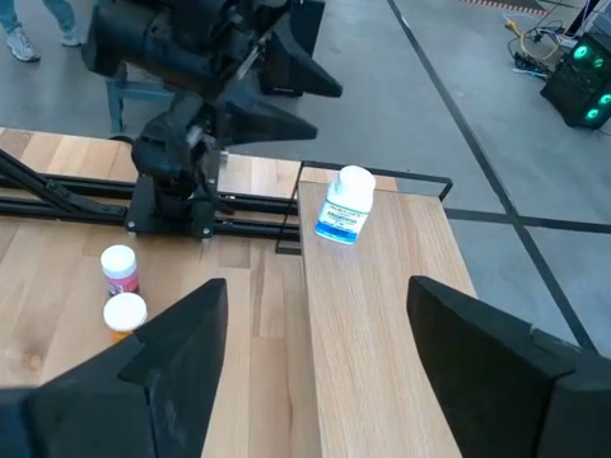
Of the surface at column 393, row 374 and the surface at column 421, row 59, the one with the larger depth is the surface at column 421, row 59.
The camera is separated from the surface at column 245, row 274 by 0.59 m.
Judging by eye, the surface at column 285, row 255 is 0.63 m from the camera.
From the lens, the surface at column 605, row 279 is about 1.74 m away.
